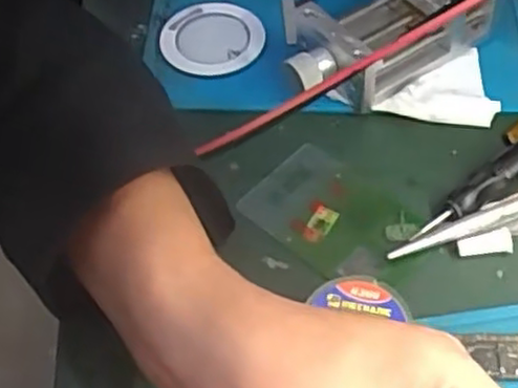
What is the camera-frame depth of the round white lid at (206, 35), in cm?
41.2
